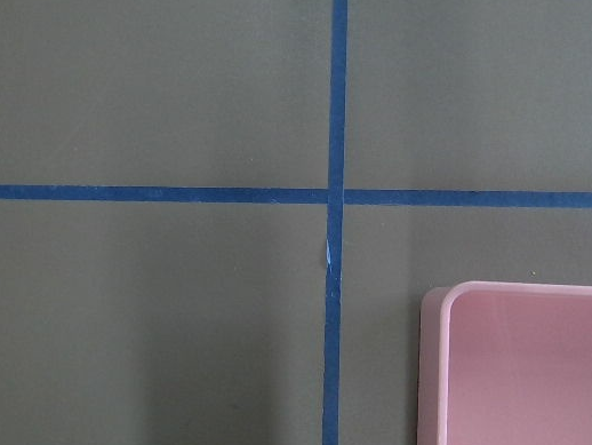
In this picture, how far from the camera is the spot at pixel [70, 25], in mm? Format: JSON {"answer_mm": 364}
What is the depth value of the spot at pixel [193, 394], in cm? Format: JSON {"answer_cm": 34.7}
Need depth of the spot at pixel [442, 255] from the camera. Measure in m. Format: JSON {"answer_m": 0.343}
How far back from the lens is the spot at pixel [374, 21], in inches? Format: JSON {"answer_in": 13.9}
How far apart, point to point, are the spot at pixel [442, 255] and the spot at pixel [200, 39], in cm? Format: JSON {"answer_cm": 21.6}
